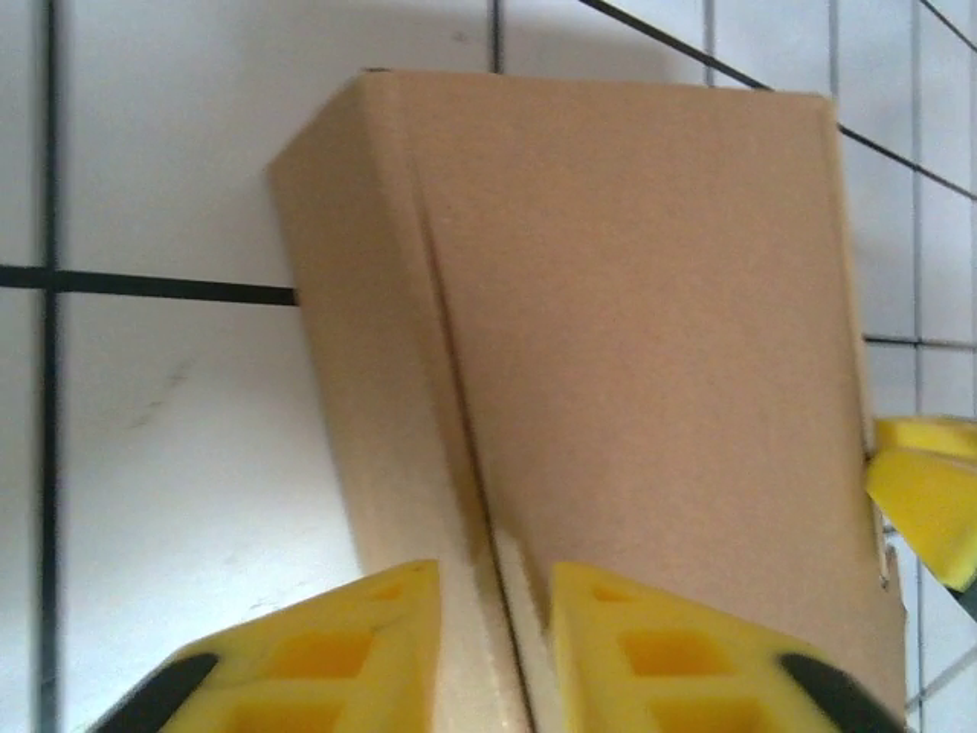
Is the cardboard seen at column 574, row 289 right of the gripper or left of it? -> right
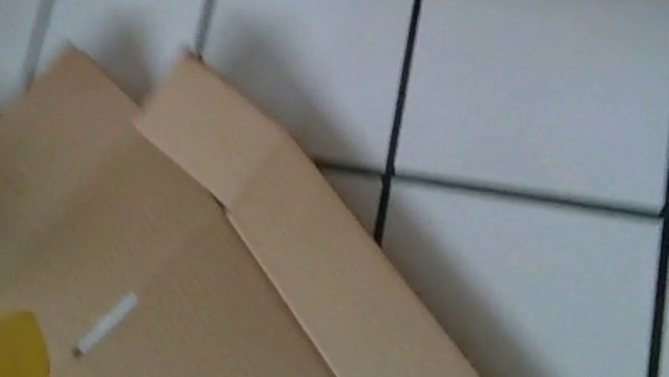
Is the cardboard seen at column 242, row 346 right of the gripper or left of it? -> left
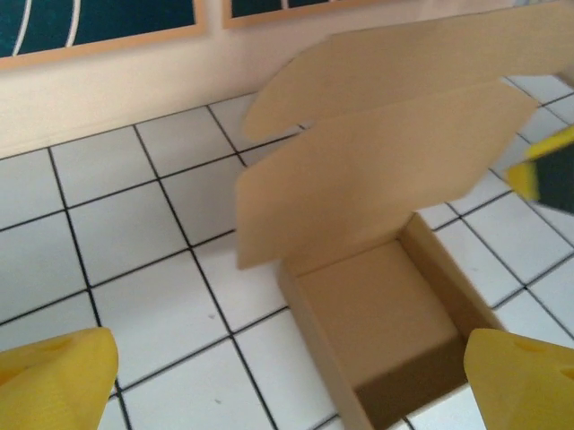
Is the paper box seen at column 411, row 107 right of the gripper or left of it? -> right
